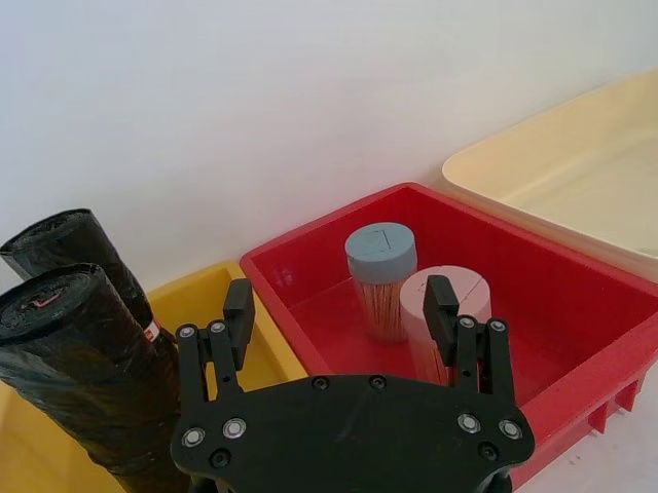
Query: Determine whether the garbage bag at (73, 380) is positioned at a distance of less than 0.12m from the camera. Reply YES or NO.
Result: NO.
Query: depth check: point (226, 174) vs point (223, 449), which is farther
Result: Point (226, 174).
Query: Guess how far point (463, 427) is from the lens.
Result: 0.098m.
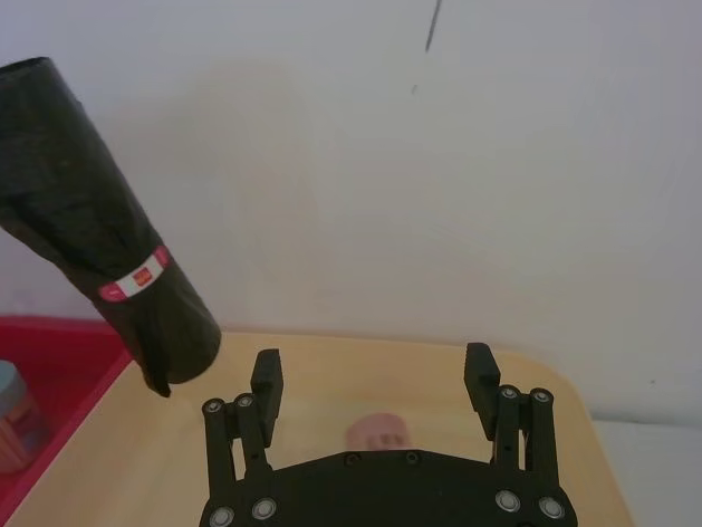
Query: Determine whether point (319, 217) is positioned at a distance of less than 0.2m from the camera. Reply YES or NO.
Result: NO.
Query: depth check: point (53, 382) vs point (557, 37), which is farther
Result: Point (53, 382).
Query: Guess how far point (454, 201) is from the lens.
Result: 0.302m.
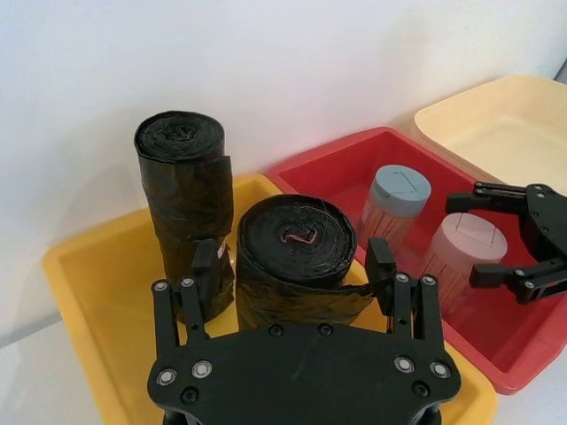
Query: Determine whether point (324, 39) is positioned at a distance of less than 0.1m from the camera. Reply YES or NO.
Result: NO.
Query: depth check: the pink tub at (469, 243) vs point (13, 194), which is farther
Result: The pink tub at (469, 243).
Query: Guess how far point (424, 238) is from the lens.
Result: 0.370m.
